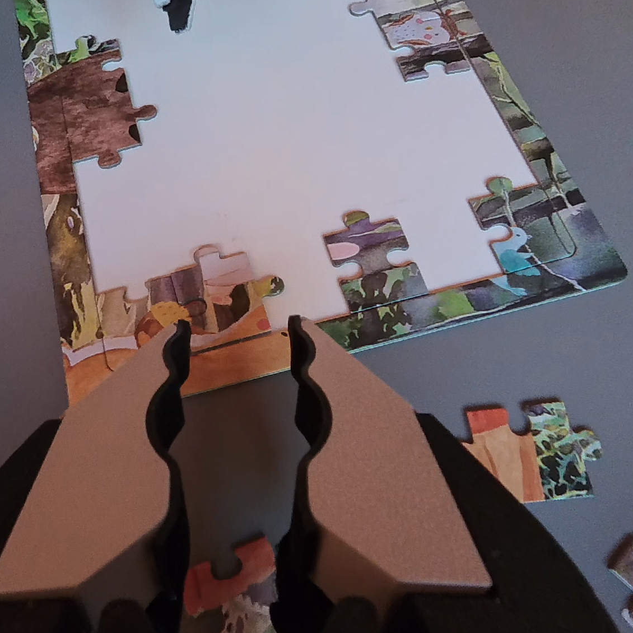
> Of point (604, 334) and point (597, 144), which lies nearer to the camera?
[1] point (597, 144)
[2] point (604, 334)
[2] point (604, 334)
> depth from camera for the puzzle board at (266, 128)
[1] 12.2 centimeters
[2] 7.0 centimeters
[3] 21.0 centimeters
[3] 21.0 centimeters
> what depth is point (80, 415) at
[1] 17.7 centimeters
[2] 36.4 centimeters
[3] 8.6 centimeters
[3] 8.6 centimeters
